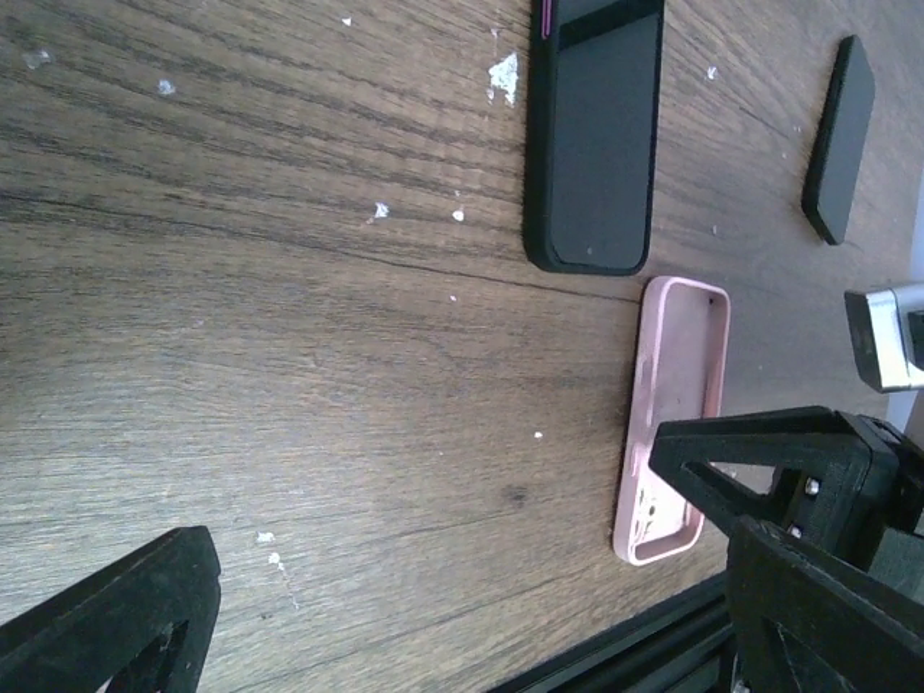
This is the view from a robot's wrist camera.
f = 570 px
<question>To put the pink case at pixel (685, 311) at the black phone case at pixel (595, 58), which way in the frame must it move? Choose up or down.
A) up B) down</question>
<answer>A)</answer>
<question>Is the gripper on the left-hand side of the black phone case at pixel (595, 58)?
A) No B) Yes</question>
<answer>B)</answer>
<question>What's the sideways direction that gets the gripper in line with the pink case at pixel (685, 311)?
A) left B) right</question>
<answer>B)</answer>
